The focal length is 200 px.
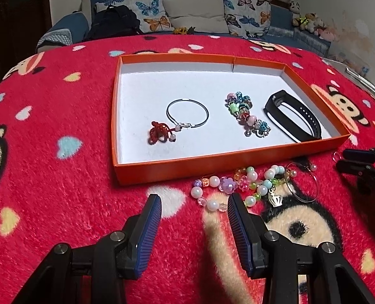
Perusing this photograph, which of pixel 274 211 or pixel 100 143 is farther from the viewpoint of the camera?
pixel 100 143

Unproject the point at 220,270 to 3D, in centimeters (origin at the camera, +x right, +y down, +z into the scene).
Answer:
(2.3, 8.8, 12.5)

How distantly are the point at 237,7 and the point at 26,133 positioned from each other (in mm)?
1988

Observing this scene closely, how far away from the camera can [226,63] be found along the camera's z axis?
296 mm

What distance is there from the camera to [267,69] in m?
0.321

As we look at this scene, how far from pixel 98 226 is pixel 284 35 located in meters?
2.553

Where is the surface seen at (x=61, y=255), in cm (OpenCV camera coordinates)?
(-5.4, 4.4, 6.3)

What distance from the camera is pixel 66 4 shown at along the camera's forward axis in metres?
1.177

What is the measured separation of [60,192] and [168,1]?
69.45 inches

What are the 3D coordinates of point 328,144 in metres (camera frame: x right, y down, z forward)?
(0.178, -0.009, 0.202)

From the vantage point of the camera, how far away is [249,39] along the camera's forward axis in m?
1.557

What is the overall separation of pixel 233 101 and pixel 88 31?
1.665m

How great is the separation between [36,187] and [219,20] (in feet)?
6.345

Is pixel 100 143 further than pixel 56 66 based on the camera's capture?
No

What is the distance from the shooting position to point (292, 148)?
18.1cm

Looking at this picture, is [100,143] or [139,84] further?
[139,84]

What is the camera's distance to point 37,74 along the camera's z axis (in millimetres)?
274

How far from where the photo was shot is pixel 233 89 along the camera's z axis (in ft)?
0.899

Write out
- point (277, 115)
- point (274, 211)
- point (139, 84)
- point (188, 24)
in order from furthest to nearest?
point (188, 24), point (139, 84), point (277, 115), point (274, 211)

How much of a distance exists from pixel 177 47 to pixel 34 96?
28.8cm

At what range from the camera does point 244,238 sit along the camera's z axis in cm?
7.6

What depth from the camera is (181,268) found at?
0.124m

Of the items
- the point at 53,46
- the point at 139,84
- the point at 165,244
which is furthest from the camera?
the point at 53,46
